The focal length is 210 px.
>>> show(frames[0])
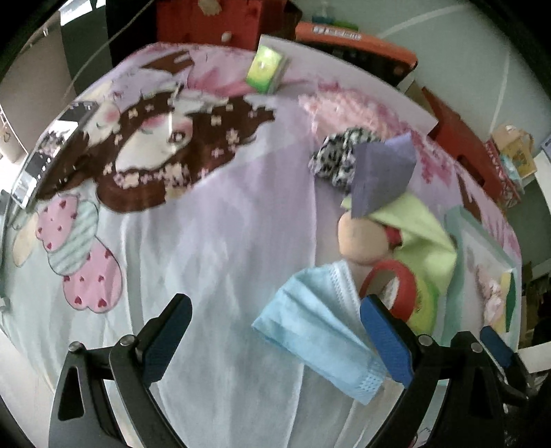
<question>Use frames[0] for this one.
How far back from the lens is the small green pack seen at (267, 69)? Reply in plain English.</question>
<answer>Estimated at 20.6 cm.</answer>
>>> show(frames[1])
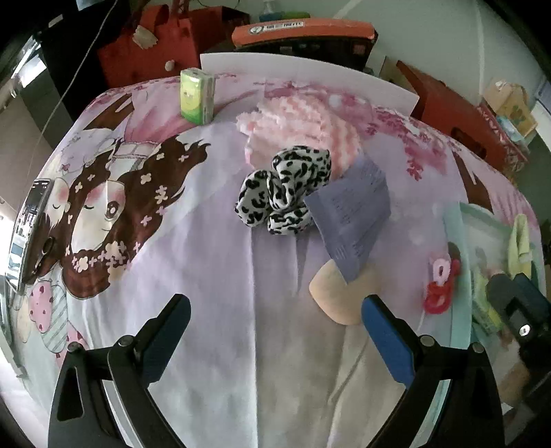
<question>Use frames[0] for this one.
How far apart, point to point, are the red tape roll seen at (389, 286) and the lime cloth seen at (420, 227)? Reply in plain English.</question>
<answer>Straight line: 5.7 cm.</answer>
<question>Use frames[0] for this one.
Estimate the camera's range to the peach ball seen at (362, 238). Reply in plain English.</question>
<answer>About 16.2 cm from the camera.</answer>
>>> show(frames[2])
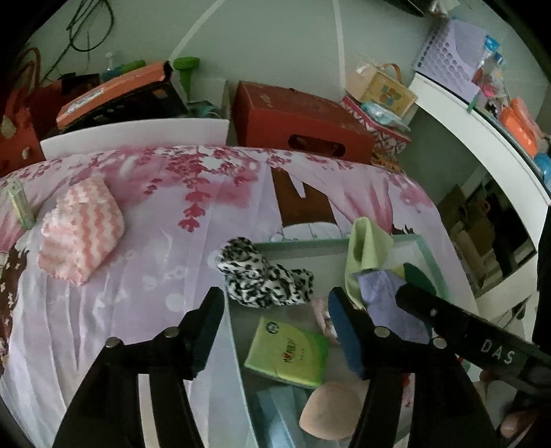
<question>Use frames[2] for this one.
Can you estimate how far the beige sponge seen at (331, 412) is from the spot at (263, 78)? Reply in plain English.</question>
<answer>My estimate is 71.0 cm.</answer>
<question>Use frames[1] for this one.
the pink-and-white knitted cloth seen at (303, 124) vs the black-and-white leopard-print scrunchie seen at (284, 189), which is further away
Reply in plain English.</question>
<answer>The farther one is the pink-and-white knitted cloth.</answer>
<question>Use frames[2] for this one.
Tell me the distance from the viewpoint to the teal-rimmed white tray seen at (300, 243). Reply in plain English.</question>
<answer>Close to 21.1 cm.</answer>
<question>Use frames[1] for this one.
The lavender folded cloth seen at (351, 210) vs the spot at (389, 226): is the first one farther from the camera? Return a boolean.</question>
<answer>False</answer>
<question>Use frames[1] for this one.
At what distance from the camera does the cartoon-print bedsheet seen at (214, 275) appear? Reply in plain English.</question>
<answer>It's 14.5 cm away.</answer>
